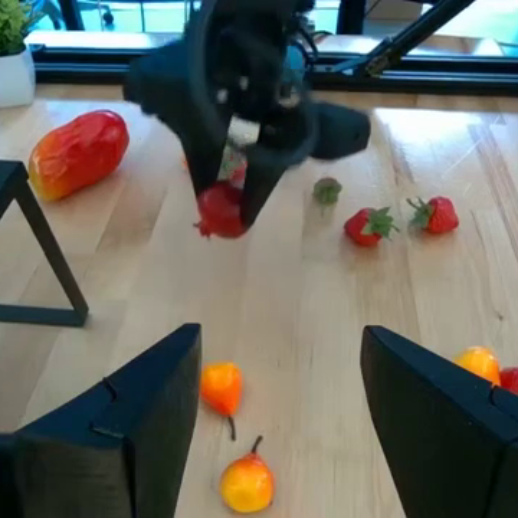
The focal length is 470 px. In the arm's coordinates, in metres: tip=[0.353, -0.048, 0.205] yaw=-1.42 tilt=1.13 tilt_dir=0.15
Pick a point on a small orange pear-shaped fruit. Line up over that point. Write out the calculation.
Small orange pear-shaped fruit: pixel (248, 479)
Where the gripper would land: below the picture
Error right in the picture ≈ -0.006 m
Error up in the picture ≈ 0.036 m
Picture right, in the arm's axes = (cos(yaw), sin(yaw)) = (cos(-1.42), sin(-1.42)) = (0.150, -0.989)
Picture up, in the arm's axes = (-sin(yaw), cos(yaw)) = (0.989, 0.150)
Move = error right · picture right + error up · picture up = -0.006 · (0.150, -0.989) + 0.036 · (0.989, 0.150) = (0.035, 0.011) m
New position = tip + move = (0.353, -0.048) + (0.035, 0.011) = (0.388, -0.037) m
Distance to move = √(0.035² + 0.011²) = 0.037 m
Lined up before moving (within 0.02 m)? 0.037 ≥ 0.02, so no
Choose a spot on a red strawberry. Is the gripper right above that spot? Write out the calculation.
Red strawberry: pixel (436, 220)
Where the gripper would land: below the picture
Error right in the picture ≈ 0.167 m
Error up in the picture ≈ 0.260 m
Picture right, in the arm's axes = (cos(yaw), sin(yaw)) = (cos(-1.42), sin(-1.42)) = (0.150, -0.989)
Picture up, in the arm's axes = (-sin(yaw), cos(yaw)) = (0.989, 0.150)
Move = error right · picture right + error up · picture up = 0.167 · (0.150, -0.989) + 0.260 · (0.989, 0.150) = (0.282, -0.126) m
New position = tip + move = (0.353, -0.048) + (0.282, -0.126) = (0.635, -0.174) m
Distance to move = √(0.282² + (-0.126)²) = 0.309 m
Lined up (within 0.02 m)? 0.309 ≥ 0.02, so no
